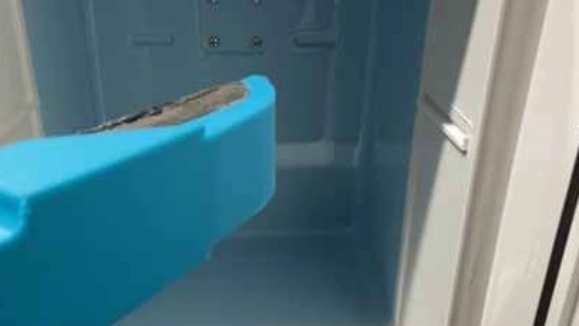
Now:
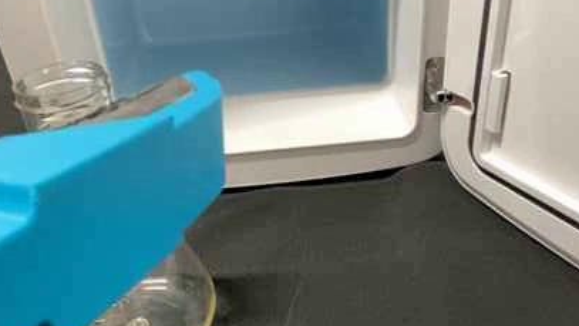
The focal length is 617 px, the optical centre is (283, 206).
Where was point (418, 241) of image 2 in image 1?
out of view
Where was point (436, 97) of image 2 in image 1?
out of view
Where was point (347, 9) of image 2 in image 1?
[344, 214]
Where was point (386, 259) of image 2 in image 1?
out of view
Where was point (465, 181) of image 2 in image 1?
out of view
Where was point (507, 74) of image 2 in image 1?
out of view
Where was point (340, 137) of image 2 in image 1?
out of view
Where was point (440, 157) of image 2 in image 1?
out of view
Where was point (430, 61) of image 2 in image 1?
out of view
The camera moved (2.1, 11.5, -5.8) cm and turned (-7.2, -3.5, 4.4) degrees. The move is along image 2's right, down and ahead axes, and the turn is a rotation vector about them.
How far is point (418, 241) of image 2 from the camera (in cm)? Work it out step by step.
In image 1: out of view, so can't triangulate
Depth ≈ 35.1 cm
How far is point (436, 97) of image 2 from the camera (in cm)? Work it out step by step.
In image 1: out of view, so can't triangulate
Depth ≈ 36.8 cm
